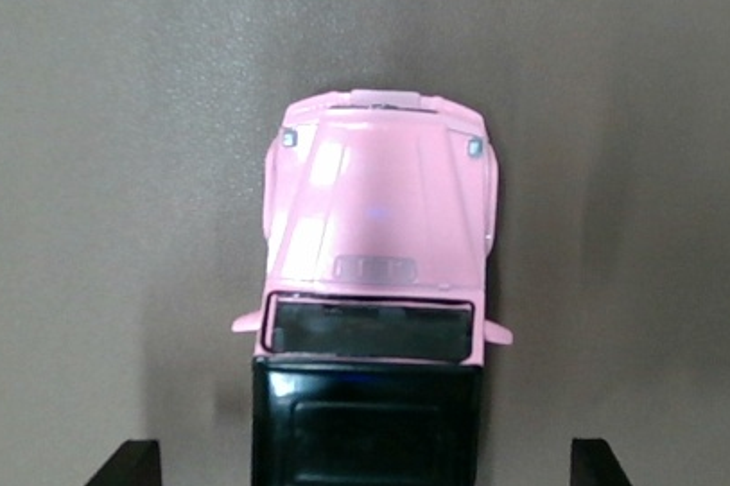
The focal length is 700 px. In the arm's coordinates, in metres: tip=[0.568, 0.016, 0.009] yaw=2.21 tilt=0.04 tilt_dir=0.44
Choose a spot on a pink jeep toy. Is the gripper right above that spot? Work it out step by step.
Pink jeep toy: pixel (379, 216)
Where the gripper would land: (367, 451)
Gap right in the image: about 0.005 m
Gap up in the image: about 0.059 m
Image right, in the arm's axes = (cos(yaw), sin(yaw)) = (cos(2.21), sin(2.21)) = (-0.597, 0.803)
Image up, in the arm's axes = (-sin(yaw), cos(yaw)) = (-0.803, -0.597)
Move = gap right * image right + gap up * image up = 0.005 * (-0.597, 0.803) + 0.059 * (-0.803, -0.597) = (-0.050, -0.031) m
Goal = tip + move = (0.568, 0.016) + (-0.050, -0.031) = (0.518, -0.015) m
Length of the move = sqrt((-0.050)^2 + (-0.031)^2) = 0.059 m
Lined up (within 0.02 m)? 0.059 >= 0.02, so no
